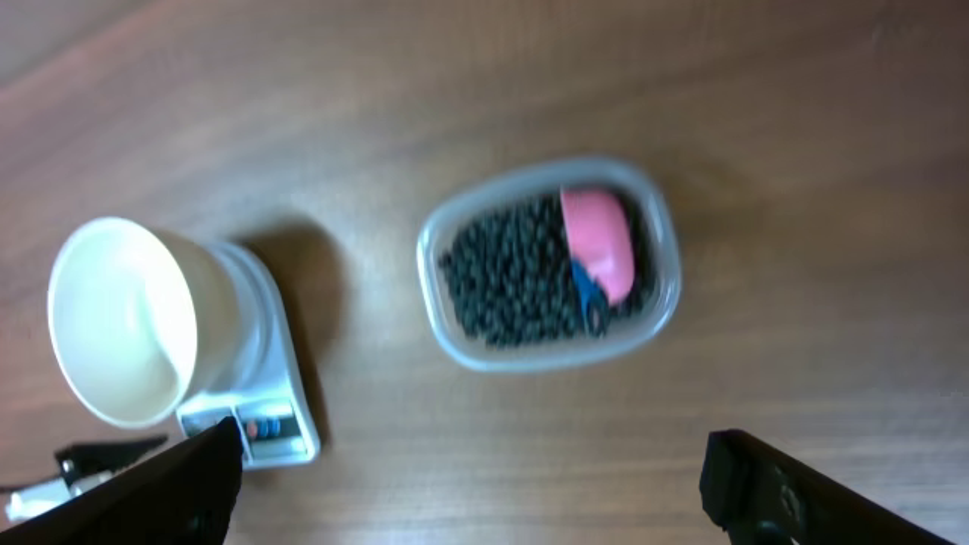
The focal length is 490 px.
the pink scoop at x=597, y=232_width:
3.4 cm
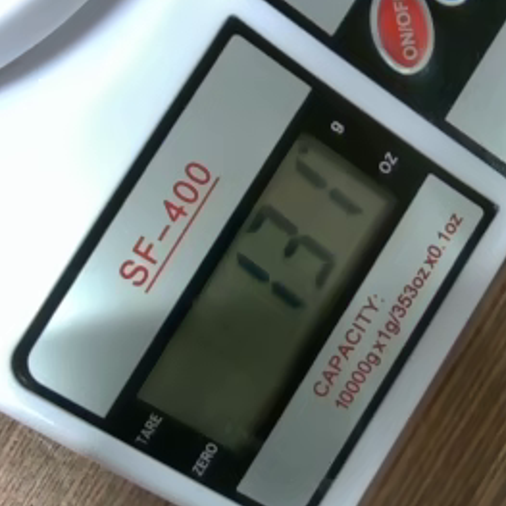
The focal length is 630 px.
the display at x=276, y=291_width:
2.1 cm
